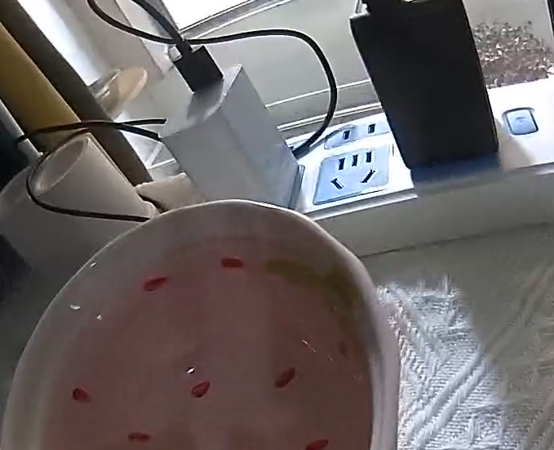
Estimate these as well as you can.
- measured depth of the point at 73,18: 1690 mm
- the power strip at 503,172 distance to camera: 167 mm
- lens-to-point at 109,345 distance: 154 mm
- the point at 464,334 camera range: 154 mm
